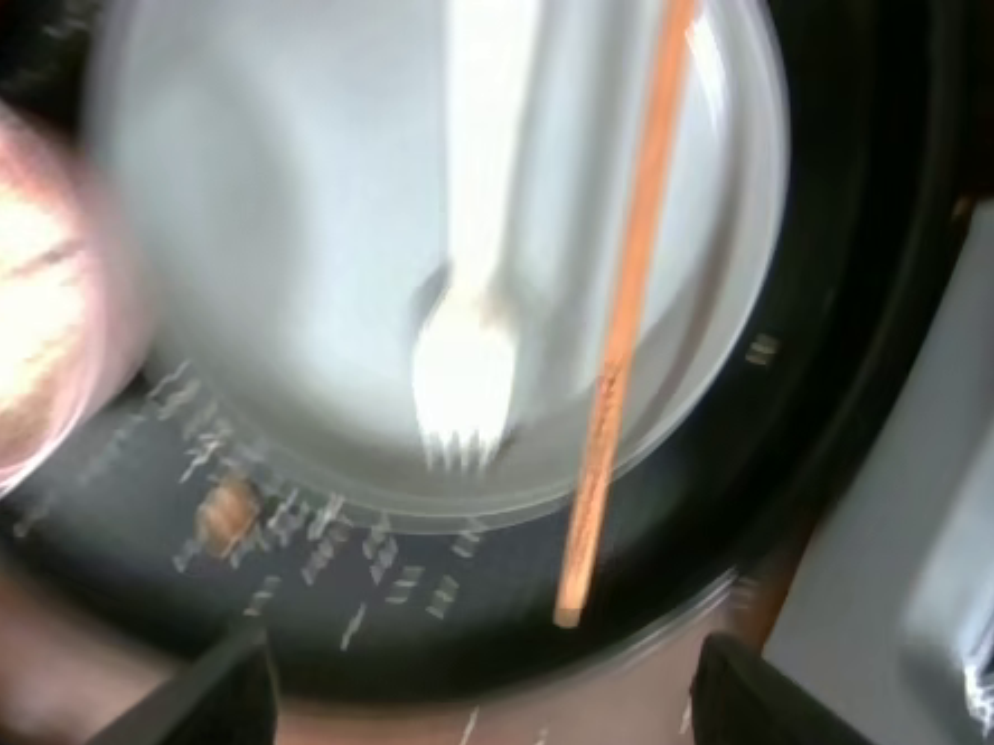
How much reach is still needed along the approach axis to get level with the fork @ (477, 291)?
133 mm.
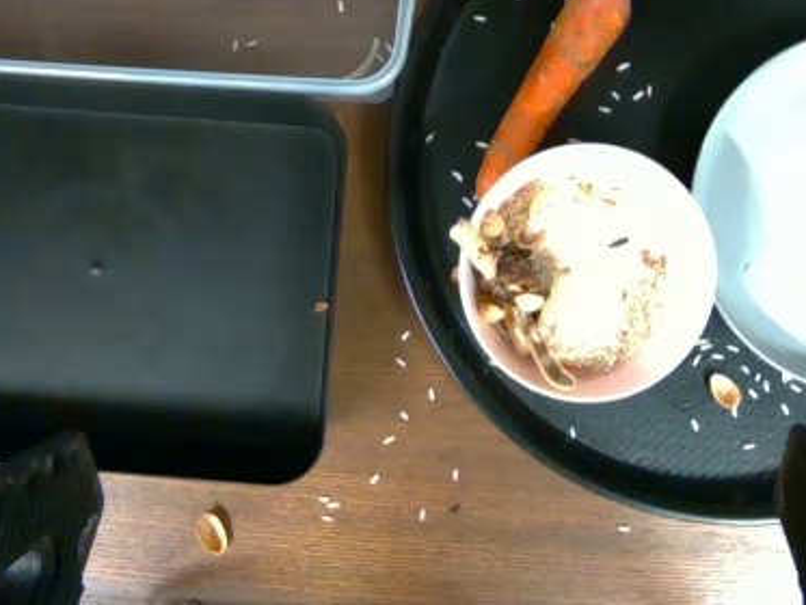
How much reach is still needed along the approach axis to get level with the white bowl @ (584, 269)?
234 mm.
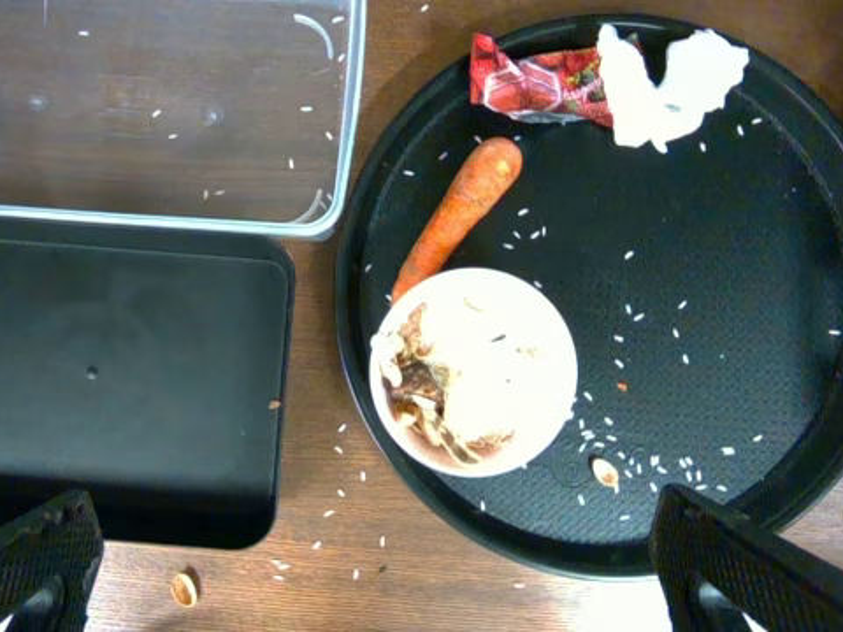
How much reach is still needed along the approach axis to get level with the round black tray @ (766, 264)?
285 mm.
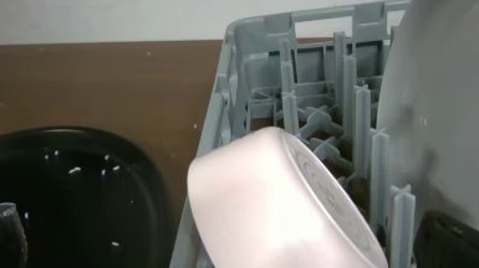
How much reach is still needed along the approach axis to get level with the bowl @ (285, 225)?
57 mm.
